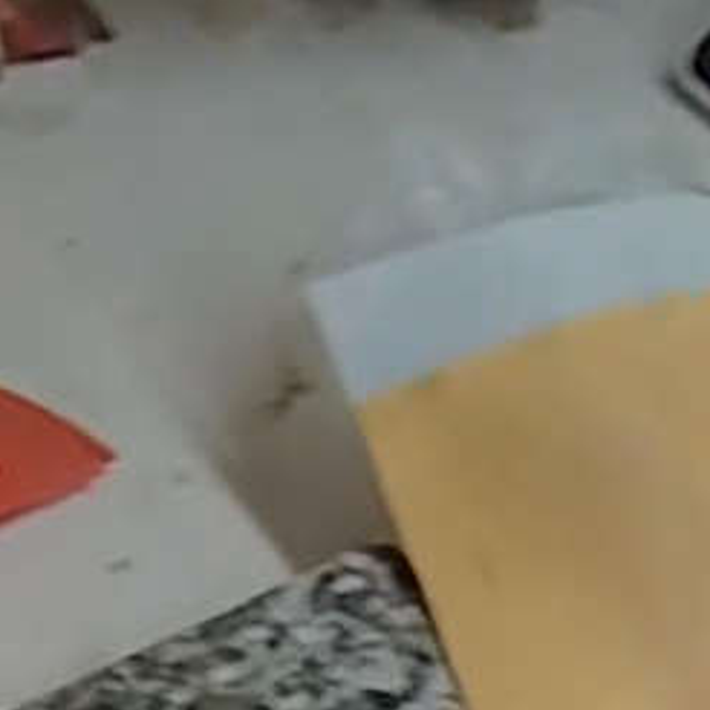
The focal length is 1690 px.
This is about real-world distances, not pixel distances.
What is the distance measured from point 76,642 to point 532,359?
0.148 meters

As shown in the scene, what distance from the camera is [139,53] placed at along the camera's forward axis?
0.686 metres

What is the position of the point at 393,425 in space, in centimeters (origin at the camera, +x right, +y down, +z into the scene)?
(1.1, 1.9, 45.6)

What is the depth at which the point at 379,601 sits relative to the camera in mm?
433

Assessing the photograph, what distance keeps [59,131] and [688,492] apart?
1.042 ft

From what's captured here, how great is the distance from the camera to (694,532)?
0.415m

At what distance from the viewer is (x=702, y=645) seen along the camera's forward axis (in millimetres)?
403

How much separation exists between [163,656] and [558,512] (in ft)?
0.346

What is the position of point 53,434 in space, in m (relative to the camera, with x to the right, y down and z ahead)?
(-0.089, 0.024, 0.505)

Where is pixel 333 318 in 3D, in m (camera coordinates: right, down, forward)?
(-0.006, -0.010, 0.487)

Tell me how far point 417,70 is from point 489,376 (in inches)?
10.72

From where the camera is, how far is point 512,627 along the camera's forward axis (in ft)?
1.350

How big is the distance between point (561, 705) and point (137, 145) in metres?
0.349

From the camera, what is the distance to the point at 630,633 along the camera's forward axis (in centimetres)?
40.4

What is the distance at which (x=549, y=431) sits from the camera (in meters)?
0.433

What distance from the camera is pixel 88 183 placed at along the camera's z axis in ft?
2.215

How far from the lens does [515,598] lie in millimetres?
415
